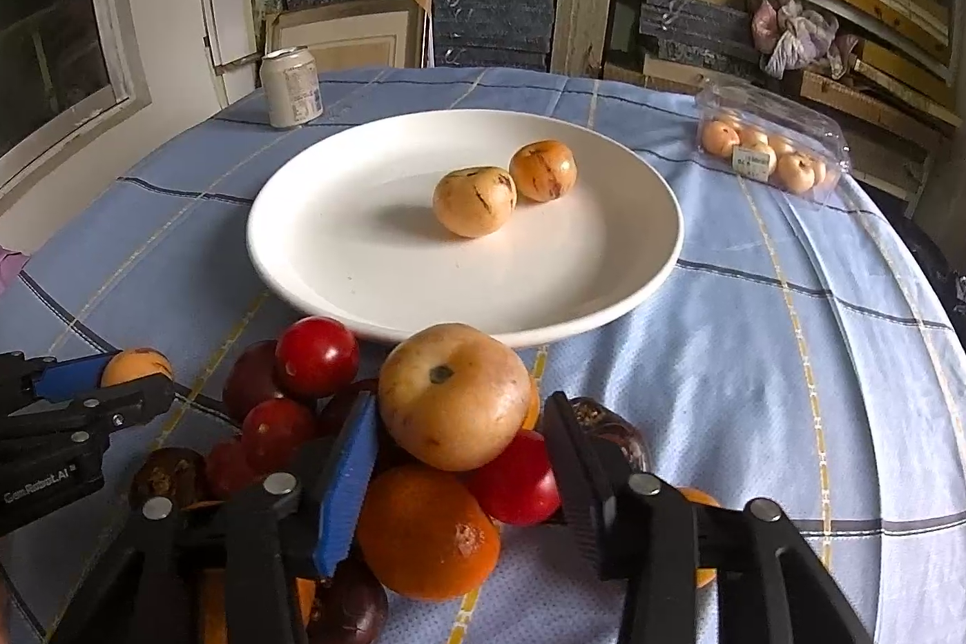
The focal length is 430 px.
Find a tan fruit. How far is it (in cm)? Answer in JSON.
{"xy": [455, 397], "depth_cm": 10.6}
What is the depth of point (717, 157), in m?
0.358
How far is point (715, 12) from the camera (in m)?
0.856
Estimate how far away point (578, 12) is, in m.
1.038
